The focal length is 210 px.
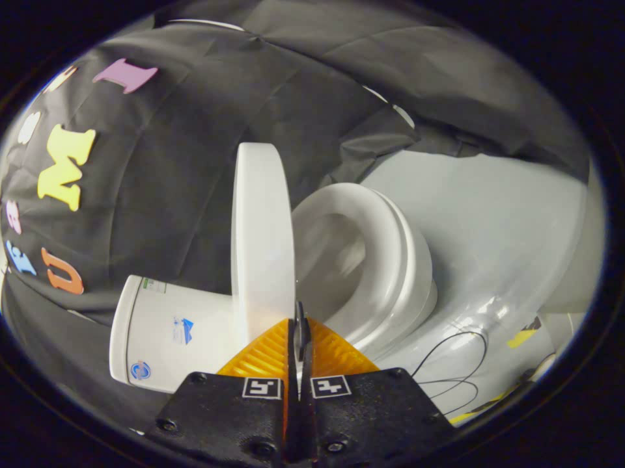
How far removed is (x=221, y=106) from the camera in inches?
24.95

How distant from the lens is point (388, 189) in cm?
77.3

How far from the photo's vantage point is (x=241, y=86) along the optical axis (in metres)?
0.605

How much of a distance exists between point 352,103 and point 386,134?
226 mm

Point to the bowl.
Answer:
(375,260)

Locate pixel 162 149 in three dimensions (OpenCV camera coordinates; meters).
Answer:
(-0.593, -0.397, 0.613)

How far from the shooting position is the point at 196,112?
59.7 cm

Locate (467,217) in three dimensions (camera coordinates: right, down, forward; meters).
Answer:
(0.461, -0.058, 0.494)

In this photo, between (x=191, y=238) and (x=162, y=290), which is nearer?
(x=162, y=290)

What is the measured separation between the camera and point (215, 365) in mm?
346

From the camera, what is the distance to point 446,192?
0.578 metres

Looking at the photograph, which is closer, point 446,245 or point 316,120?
point 446,245

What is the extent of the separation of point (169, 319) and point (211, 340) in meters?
0.127

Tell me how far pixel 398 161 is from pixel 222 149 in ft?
2.433

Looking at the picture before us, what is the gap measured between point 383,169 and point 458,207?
16.28 inches

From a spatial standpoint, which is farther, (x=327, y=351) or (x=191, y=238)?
(x=191, y=238)

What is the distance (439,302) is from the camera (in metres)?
0.458

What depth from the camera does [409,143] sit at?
2.656 feet
